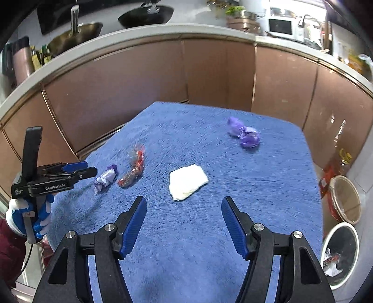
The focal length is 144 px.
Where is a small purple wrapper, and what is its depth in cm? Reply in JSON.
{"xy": [104, 178], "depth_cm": 27.4}
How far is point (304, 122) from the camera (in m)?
0.658
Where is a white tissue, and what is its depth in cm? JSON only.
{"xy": [188, 182], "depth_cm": 25.6}
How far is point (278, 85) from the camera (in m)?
0.691
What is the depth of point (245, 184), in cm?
25.2
